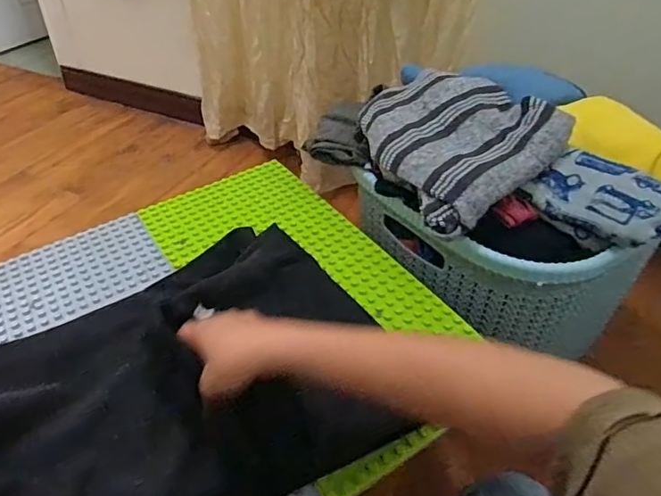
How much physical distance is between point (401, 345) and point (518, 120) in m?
0.465

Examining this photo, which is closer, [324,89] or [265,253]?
[265,253]

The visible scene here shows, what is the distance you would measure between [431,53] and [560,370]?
811 millimetres

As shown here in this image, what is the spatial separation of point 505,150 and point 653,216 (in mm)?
177

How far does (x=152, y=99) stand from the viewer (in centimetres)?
158.5

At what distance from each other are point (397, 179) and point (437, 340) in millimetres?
354

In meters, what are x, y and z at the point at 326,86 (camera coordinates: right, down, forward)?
(-0.012, -0.372, 1.154)

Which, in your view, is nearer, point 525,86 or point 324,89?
point 525,86

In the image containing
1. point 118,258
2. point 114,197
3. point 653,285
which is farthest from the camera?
point 114,197

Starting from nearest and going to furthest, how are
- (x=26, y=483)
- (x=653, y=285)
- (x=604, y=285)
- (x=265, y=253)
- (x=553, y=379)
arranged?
(x=553, y=379)
(x=26, y=483)
(x=265, y=253)
(x=604, y=285)
(x=653, y=285)

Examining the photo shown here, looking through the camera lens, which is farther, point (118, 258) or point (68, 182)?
point (68, 182)

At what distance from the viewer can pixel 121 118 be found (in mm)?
1611

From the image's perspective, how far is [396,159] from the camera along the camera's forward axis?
69.6 cm

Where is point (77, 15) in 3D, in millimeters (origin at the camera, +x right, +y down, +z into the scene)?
(-798, -734, 1499)

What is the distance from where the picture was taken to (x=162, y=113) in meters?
1.589

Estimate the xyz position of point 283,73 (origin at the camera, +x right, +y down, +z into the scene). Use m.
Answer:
(-0.123, -0.445, 1.271)

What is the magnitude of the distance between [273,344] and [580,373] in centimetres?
20.3

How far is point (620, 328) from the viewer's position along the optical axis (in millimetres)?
1089

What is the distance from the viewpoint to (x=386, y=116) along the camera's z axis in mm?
747

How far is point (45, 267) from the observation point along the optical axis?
68.3 centimetres

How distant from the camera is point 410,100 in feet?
2.500

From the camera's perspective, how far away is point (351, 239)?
0.736 metres

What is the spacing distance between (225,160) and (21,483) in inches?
42.88
